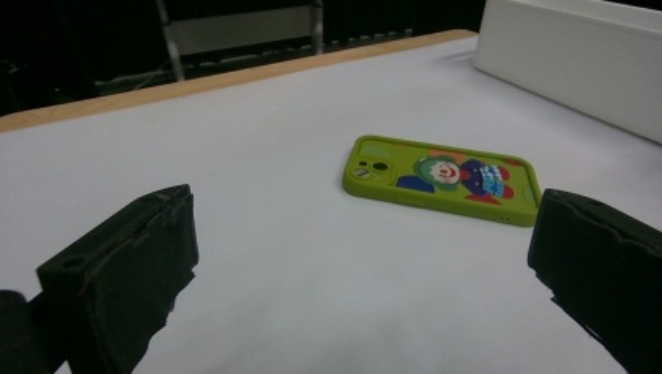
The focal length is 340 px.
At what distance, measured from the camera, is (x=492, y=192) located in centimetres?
25.8

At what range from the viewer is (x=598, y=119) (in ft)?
1.211

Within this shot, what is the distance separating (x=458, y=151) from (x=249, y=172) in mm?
182

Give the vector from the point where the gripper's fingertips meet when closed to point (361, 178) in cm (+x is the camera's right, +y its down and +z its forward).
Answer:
(1.4, -1.5, 14.9)

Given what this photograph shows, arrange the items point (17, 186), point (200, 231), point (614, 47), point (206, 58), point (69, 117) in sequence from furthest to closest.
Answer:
1. point (206, 58)
2. point (69, 117)
3. point (614, 47)
4. point (17, 186)
5. point (200, 231)

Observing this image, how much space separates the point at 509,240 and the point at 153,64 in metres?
2.183

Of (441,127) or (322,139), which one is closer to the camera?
(322,139)

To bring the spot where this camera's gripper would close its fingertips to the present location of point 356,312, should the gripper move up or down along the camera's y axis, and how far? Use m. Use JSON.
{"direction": "down", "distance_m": 0.063}

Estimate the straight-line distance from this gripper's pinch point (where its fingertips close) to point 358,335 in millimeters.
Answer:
97

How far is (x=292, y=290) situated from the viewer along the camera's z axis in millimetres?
200

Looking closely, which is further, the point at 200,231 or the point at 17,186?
the point at 17,186

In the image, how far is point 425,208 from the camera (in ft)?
0.841

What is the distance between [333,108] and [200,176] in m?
0.169

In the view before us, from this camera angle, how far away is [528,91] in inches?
16.78

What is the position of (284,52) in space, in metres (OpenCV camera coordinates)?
(-0.300, -0.884, 2.203)

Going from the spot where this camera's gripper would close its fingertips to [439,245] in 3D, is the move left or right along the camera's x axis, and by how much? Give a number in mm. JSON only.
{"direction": "right", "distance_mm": 64}

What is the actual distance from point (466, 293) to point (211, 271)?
15.4 centimetres

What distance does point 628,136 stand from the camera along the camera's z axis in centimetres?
34.7

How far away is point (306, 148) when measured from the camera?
0.316 m

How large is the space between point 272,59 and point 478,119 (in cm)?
199.7

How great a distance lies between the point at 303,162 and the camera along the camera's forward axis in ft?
0.979

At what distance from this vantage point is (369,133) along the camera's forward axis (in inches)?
13.37

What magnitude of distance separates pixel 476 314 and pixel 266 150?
0.215 metres

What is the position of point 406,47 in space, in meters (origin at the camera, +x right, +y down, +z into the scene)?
(0.137, -0.254, 0.611)

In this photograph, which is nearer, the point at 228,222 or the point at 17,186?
the point at 228,222

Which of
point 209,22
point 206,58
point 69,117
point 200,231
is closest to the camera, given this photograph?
point 200,231

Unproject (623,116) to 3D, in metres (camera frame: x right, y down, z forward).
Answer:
(0.302, -0.074, 0.347)
